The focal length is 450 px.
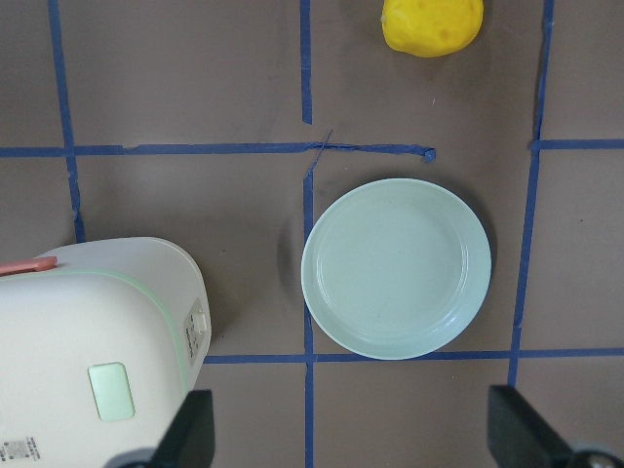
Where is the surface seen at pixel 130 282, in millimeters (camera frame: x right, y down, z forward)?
(-140, 38, 337)

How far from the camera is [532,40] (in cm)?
44.8

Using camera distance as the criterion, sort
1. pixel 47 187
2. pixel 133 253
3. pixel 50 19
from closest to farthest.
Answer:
pixel 133 253 < pixel 50 19 < pixel 47 187

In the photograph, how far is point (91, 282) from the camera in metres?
0.32

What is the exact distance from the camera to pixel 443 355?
52.6 centimetres

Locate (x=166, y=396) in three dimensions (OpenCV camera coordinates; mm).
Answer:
(-113, 123, 335)

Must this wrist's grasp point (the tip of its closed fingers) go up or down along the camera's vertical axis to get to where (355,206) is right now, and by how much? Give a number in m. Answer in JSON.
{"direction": "up", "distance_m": 0.086}

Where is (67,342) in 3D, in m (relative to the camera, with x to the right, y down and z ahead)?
(-0.174, 0.078, 0.313)

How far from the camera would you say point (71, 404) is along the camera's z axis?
323 mm

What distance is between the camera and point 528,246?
0.50 meters

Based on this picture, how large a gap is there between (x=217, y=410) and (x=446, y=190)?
1.202ft

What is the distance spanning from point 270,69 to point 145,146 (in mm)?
151

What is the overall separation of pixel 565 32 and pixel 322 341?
412 mm

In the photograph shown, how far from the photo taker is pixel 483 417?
21.47 inches

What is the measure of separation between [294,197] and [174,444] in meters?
0.38

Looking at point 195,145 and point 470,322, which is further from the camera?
point 470,322

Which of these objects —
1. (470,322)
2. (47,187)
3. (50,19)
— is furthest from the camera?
(470,322)

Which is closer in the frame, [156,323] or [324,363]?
[156,323]

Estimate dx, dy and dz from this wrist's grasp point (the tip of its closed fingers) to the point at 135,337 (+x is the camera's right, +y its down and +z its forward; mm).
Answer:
(-141, 16, 161)

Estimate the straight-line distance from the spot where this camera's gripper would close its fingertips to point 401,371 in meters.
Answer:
0.39

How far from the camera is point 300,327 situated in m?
0.52

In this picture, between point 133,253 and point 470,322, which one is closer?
point 133,253

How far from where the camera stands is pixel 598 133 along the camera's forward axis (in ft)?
1.54

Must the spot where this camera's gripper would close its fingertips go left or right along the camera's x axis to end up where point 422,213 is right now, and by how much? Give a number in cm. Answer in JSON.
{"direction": "right", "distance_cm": 10.0}

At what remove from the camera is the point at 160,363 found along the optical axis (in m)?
0.33

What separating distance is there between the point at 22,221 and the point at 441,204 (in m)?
0.45

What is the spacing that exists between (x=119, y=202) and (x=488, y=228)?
15.70 inches
